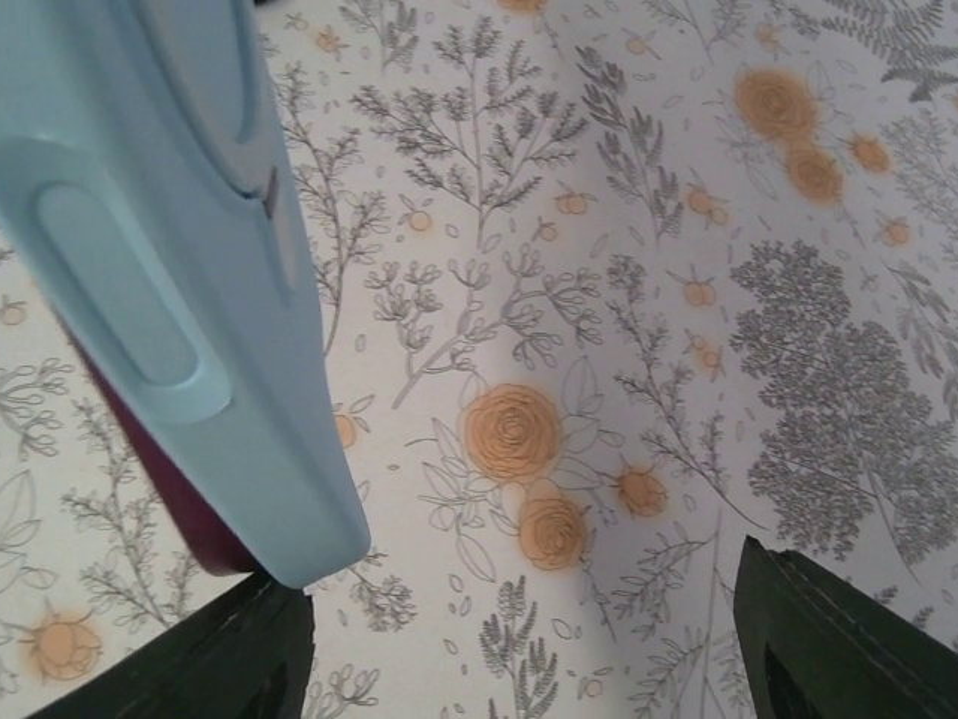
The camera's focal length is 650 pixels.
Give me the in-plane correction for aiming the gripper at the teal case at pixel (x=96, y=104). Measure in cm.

left by 3.1 centimeters and up by 6.9 centimeters

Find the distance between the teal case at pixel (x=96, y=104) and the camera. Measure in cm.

4.5 centimeters

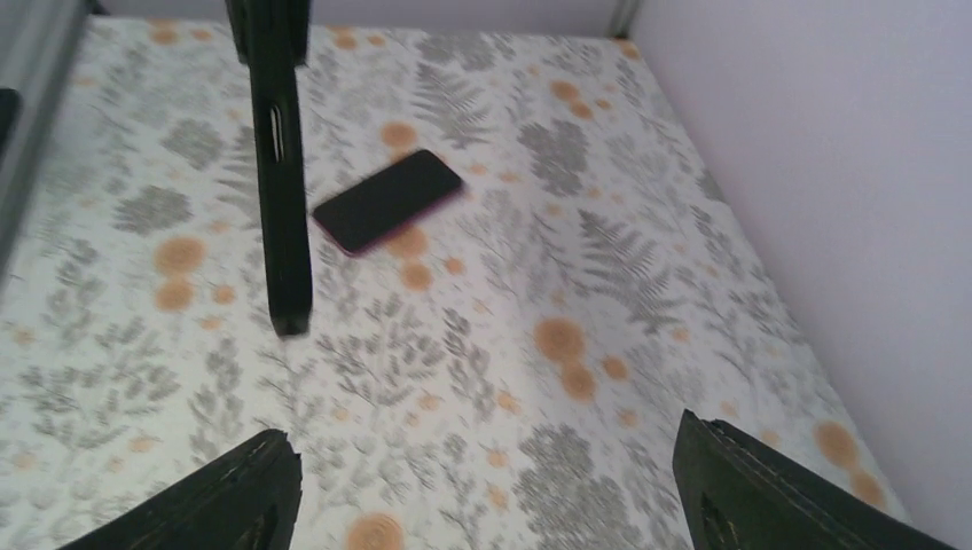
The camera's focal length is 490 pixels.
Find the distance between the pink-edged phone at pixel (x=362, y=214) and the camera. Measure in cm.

47.3 centimeters

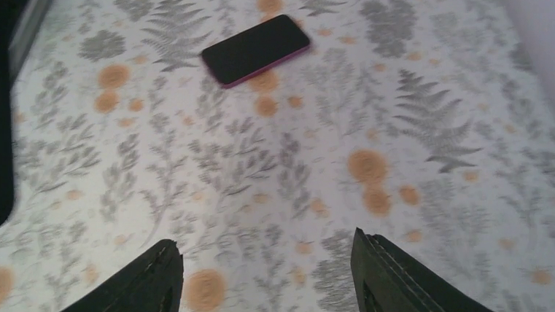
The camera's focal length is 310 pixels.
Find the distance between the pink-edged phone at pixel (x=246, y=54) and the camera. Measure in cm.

42.5 centimeters

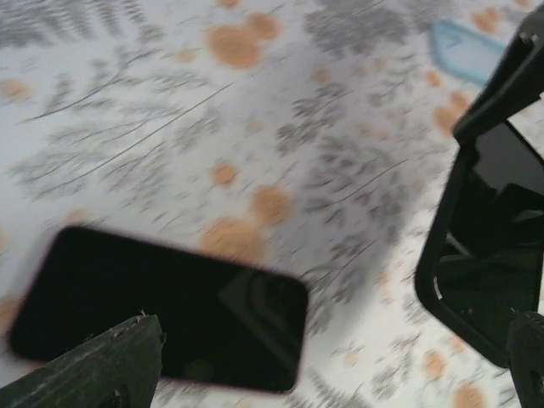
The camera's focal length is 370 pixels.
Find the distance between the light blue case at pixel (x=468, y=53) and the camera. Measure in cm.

44.8 centimeters

